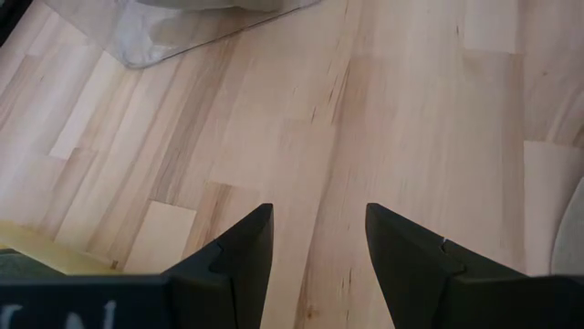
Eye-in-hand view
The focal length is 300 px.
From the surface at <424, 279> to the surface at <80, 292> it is 2.6 in.
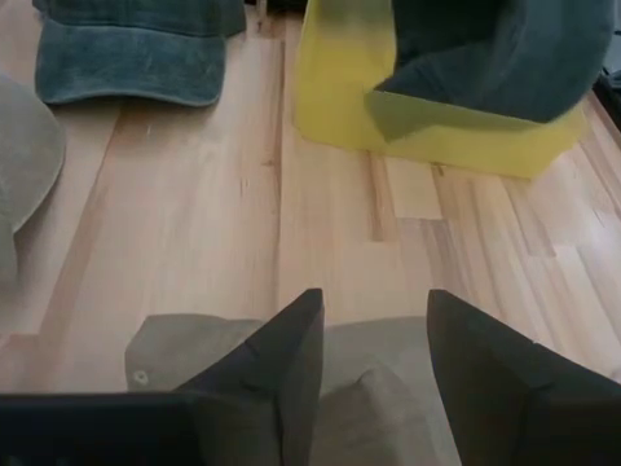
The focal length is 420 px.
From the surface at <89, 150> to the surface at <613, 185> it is 19.0 in.
